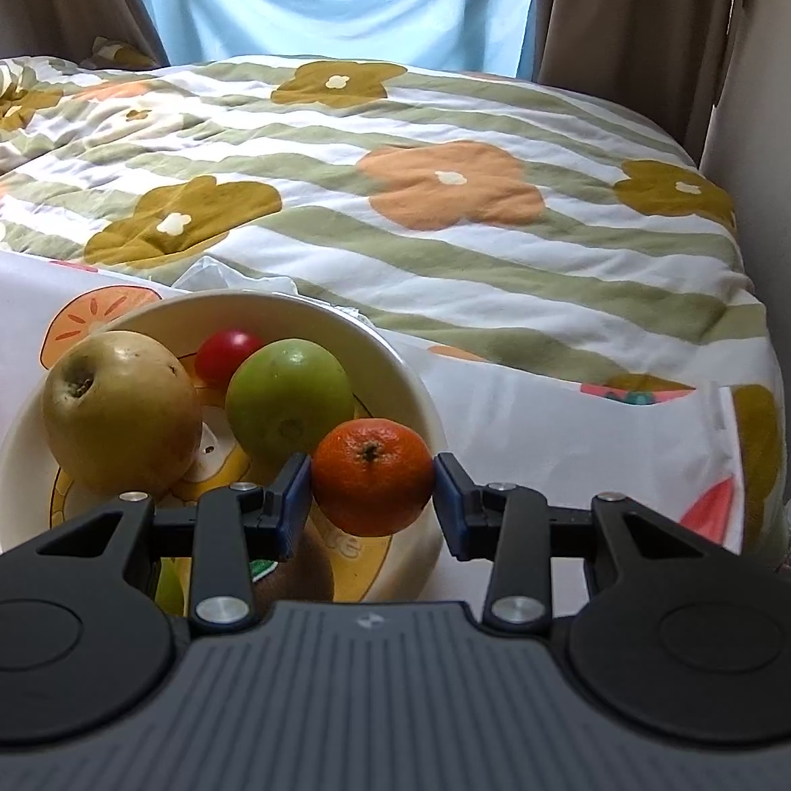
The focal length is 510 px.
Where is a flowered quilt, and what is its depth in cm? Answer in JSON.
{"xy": [429, 154], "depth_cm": 76.8}
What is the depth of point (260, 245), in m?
0.604
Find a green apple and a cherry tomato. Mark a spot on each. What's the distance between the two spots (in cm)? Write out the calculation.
Green apple: pixel (291, 400), depth ≈ 18.9 cm
Cherry tomato: pixel (227, 349), depth ≈ 23.3 cm
Gap in the image plane ≈ 4.2 cm
Depth gap = 23.3 − 18.9 = 4.4 cm
Total distance = √(gap in the image plane² + depth gap²) = √(4.2² + 4.4²) = 6.1 cm
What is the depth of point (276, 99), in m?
0.970
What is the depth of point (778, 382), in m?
0.437
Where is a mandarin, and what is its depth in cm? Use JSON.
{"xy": [373, 477], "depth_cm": 12.5}
